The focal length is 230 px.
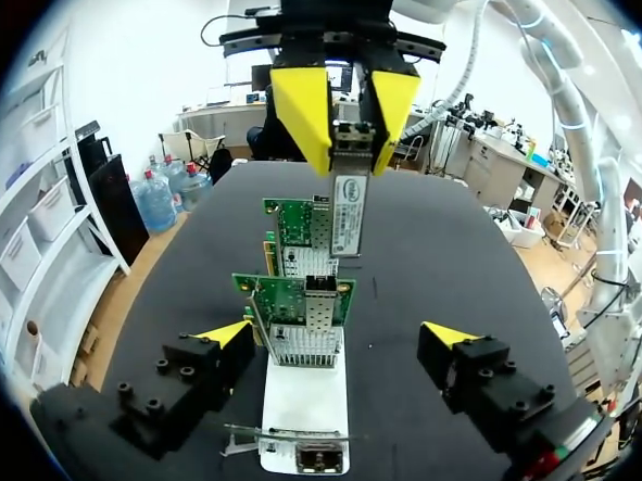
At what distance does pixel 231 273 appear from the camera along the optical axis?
1.011 feet

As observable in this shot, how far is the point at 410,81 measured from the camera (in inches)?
4.14

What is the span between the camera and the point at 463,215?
0.456 meters

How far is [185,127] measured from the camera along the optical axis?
216.8cm

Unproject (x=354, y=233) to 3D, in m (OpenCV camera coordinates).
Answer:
(0.017, -0.003, 0.116)

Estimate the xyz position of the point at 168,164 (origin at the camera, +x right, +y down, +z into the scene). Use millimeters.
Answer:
(-1278, -628, 1523)

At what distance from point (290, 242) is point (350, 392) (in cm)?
16.2

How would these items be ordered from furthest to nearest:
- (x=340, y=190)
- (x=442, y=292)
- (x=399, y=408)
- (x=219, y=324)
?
(x=442, y=292) > (x=219, y=324) > (x=399, y=408) > (x=340, y=190)

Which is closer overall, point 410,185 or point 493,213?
point 410,185

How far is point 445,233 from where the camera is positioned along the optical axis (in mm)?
400

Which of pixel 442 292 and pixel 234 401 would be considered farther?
pixel 442 292

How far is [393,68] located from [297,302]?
0.156 m

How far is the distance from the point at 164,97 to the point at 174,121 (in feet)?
1.133

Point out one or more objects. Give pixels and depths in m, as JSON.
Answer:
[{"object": "silver optical module", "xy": [348, 209], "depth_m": 0.108}, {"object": "green network card", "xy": [302, 318], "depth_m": 0.140}]

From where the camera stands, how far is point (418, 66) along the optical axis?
2005mm

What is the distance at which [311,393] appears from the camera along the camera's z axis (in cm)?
18.8

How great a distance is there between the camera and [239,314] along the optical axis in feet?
0.853

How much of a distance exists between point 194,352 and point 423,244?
382mm
